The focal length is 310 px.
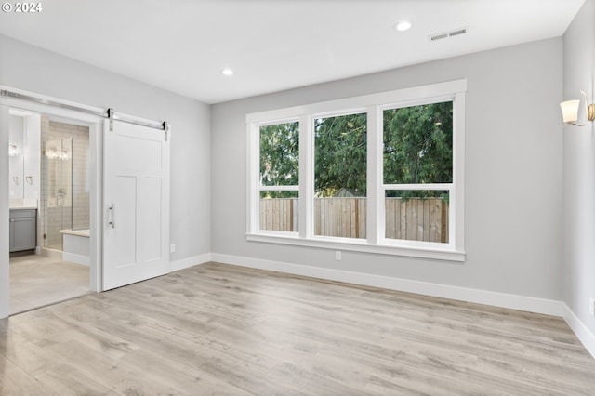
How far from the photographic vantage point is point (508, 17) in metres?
2.76

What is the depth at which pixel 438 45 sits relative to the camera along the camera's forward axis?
129 inches

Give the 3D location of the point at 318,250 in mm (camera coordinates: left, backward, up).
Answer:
(-301, -4508, -757)

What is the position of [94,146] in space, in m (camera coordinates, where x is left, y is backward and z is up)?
(2.52, -3.88, 0.64)

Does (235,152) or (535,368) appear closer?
(535,368)

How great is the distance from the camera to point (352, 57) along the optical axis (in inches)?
141

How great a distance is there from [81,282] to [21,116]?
4.30 m

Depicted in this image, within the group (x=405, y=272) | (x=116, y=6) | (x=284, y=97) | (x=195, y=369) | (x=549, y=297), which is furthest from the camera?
(x=284, y=97)

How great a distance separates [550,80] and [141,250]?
5227 millimetres

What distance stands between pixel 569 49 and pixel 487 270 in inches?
89.7

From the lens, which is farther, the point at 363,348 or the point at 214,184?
the point at 214,184

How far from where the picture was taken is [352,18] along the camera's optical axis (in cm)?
278

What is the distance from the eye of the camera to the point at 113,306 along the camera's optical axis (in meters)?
3.38

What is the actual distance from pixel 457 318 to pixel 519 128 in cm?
205

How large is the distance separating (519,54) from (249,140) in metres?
3.67

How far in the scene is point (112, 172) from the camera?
13.1 ft

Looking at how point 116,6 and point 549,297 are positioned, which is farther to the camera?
point 549,297

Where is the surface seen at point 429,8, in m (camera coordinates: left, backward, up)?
(-1.11, -2.63, 1.59)

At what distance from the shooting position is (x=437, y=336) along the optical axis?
8.76 feet

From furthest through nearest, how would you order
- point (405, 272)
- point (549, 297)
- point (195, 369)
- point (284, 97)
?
1. point (284, 97)
2. point (405, 272)
3. point (549, 297)
4. point (195, 369)

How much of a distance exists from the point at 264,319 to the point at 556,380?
88.3 inches

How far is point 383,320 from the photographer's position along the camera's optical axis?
300cm

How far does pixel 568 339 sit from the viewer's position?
261cm
